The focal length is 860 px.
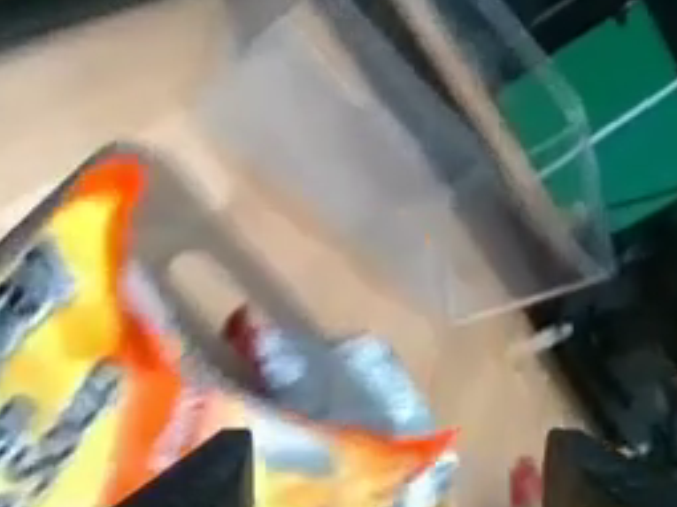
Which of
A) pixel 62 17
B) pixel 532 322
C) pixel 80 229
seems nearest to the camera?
pixel 80 229

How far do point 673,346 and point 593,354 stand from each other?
0.177ft

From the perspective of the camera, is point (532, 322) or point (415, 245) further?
point (532, 322)

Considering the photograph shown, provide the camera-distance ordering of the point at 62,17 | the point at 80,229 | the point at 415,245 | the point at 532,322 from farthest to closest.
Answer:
the point at 532,322 > the point at 415,245 > the point at 62,17 > the point at 80,229

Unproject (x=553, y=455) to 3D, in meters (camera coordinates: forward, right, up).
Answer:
(0.102, 0.026, -0.024)

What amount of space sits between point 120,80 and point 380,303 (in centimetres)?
18.4

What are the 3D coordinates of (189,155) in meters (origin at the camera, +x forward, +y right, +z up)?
(0.403, -0.070, 0.045)

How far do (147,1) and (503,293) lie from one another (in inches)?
9.69

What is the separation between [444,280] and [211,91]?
0.169 meters

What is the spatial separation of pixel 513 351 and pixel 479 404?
82 millimetres

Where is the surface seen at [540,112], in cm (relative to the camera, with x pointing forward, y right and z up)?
(56.8, 13.0, 9.0)

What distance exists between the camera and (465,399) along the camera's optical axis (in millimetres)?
503

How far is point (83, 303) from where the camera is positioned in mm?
180

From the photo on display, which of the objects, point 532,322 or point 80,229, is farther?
point 532,322

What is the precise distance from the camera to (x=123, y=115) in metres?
0.378

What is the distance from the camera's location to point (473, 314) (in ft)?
1.696

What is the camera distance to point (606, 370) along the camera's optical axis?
61.8 centimetres

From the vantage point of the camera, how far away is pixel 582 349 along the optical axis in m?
0.617

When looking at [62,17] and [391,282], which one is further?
[391,282]

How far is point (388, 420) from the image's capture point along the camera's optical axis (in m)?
0.375

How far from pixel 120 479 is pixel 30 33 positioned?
233mm

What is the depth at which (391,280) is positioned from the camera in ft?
1.634

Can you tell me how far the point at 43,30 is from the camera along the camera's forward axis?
13.91 inches
